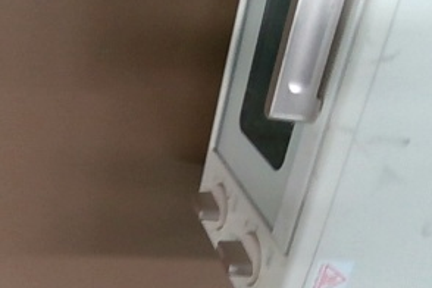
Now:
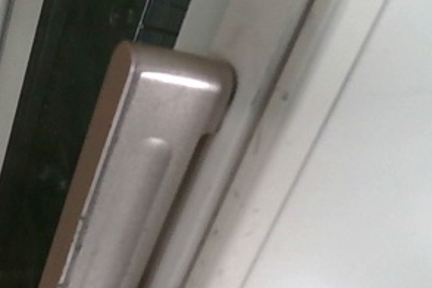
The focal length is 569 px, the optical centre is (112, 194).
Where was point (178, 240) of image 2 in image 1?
out of view
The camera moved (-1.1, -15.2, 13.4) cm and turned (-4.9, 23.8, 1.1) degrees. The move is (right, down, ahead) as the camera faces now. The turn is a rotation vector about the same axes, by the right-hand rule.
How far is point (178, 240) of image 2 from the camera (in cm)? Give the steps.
Match in image 1: out of view, so can't triangulate
Depth by eye ≈ 14.0 cm
